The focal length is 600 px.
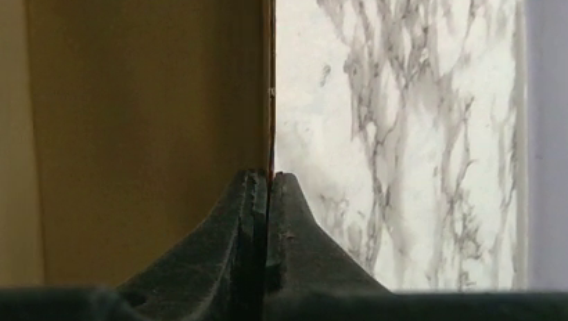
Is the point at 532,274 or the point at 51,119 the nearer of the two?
the point at 51,119

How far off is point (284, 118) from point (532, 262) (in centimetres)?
41.6

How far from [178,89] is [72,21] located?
0.044 m

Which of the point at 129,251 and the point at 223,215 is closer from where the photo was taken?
the point at 223,215

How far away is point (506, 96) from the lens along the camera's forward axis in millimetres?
513

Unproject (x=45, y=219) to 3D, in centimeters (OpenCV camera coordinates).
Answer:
(-8.6, 2.1, 22.1)

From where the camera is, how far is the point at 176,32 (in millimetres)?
178

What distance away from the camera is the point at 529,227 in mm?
604

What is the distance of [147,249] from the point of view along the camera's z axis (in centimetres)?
20.4

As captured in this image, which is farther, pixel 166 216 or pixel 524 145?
pixel 524 145

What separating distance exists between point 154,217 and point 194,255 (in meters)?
0.111

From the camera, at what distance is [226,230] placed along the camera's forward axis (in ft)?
0.337

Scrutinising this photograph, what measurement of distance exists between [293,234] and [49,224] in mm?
149

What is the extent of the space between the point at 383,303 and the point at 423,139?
0.405 metres

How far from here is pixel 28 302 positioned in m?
0.034

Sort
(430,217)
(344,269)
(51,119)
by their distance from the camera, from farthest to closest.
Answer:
(430,217), (51,119), (344,269)

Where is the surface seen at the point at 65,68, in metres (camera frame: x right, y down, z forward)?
(-0.072, -0.031, 0.199)

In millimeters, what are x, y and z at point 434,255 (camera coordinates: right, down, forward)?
(116, 72, 469)

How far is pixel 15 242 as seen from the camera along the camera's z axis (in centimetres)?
21.8

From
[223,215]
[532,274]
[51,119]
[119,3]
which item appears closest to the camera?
[223,215]

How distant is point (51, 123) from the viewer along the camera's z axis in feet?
0.679

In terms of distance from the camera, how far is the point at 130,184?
0.200m

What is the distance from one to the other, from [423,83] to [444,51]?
1.32 inches
